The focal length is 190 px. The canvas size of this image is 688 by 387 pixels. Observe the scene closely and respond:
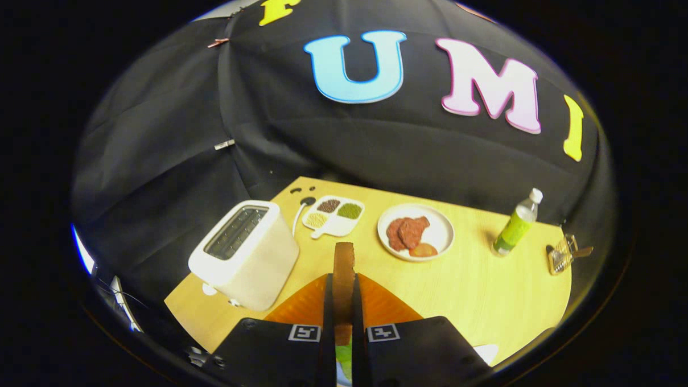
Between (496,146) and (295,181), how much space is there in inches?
30.45

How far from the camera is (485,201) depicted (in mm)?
516

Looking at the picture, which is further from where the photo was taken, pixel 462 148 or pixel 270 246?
pixel 462 148

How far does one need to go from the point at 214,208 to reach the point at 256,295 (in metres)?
0.68

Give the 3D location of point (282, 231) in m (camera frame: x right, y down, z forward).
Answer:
(-0.119, 0.083, 0.340)

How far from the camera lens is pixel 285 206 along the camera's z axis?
2.026ft

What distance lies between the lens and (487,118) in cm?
37.3

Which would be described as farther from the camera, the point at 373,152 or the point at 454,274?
the point at 373,152

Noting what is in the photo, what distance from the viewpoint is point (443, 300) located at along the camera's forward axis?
0.890 ft

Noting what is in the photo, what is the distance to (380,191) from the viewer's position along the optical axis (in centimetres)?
65.0

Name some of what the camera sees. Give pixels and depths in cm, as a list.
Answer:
- yellow wooden counter [489,287]: 26.3 cm
- white toaster [244,252]: 24.2 cm

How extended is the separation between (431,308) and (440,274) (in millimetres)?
97

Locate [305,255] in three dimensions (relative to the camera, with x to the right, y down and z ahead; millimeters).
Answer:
(-94, 172, 421)

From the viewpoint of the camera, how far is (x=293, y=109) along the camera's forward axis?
2.043ft

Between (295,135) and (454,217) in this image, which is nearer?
(454,217)

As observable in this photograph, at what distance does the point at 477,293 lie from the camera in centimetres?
26.1

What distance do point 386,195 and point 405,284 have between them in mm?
361

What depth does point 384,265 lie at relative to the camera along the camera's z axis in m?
0.38
